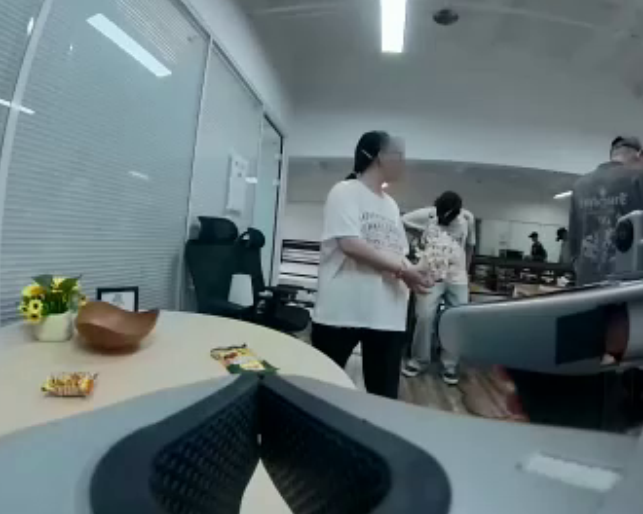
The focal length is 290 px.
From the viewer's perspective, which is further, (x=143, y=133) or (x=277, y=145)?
(x=277, y=145)

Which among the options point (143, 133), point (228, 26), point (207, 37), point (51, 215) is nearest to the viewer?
point (51, 215)

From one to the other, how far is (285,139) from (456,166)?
2.177 meters

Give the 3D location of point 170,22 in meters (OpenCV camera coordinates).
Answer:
(-0.769, -1.302, 1.180)

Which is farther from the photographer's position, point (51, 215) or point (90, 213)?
point (90, 213)

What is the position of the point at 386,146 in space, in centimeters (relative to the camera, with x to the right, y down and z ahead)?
(30.7, -49.0, 129.5)

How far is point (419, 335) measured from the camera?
266.9 centimetres

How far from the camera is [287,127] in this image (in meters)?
3.520

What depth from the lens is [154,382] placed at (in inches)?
21.31

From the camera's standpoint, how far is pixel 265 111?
280.7 cm

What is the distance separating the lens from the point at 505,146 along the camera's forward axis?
10.621 feet

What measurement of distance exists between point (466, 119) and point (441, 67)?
0.726 meters

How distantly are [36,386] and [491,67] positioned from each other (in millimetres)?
4626

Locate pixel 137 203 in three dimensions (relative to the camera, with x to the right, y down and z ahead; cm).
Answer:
(-86.4, -25.0, 119.5)

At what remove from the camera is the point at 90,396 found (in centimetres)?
42.5

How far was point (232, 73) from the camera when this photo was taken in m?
2.009

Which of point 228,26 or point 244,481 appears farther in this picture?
point 228,26

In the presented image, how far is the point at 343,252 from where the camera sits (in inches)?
48.51

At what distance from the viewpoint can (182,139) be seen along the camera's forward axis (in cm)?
147.5

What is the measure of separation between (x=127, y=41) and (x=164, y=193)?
2.590ft

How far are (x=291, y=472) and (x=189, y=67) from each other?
6.462 ft

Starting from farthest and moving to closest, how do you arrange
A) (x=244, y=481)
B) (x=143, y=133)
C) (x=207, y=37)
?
(x=207, y=37), (x=143, y=133), (x=244, y=481)

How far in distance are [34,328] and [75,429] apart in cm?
85.9
